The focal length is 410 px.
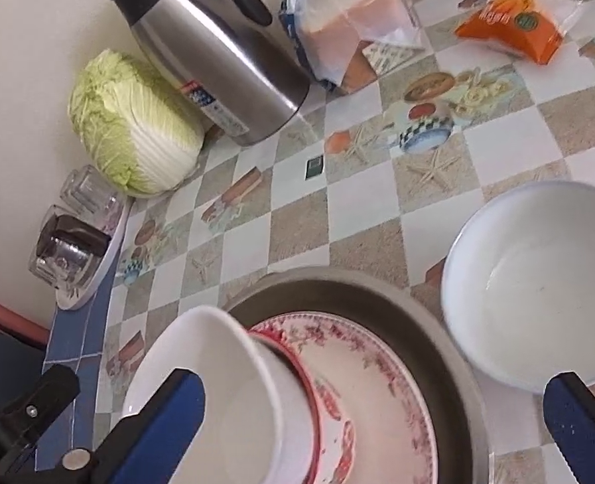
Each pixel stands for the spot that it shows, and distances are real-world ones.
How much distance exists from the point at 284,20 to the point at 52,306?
1376 millimetres

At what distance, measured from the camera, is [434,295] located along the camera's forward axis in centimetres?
26.2

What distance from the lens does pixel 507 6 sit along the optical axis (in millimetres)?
287

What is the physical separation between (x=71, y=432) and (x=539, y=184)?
65.9 centimetres

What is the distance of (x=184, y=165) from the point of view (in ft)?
1.750

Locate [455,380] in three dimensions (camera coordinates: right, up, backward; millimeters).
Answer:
(72, -65, -172)

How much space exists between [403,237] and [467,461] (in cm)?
18.0

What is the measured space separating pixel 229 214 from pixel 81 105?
0.805 feet

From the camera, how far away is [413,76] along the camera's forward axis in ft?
1.241

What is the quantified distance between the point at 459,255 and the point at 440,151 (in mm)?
137

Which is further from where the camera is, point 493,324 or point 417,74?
point 417,74

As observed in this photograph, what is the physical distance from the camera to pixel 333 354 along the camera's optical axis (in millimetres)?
244

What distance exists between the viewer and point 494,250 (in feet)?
0.696

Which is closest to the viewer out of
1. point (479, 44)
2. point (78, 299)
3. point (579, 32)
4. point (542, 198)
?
point (542, 198)

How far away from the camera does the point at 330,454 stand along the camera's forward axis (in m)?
0.166

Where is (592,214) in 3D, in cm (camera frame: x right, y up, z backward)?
(15.6, 1.6, -17.6)

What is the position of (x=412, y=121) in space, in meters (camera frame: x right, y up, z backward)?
(0.102, 0.110, -0.348)

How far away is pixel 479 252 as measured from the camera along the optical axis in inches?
8.32

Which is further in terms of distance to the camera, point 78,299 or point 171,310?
point 78,299

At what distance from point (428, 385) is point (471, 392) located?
2.4 cm

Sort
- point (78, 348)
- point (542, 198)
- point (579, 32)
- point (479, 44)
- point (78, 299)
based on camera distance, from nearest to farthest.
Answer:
point (542, 198)
point (579, 32)
point (479, 44)
point (78, 348)
point (78, 299)

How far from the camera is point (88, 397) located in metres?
0.502

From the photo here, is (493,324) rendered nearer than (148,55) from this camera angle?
Yes
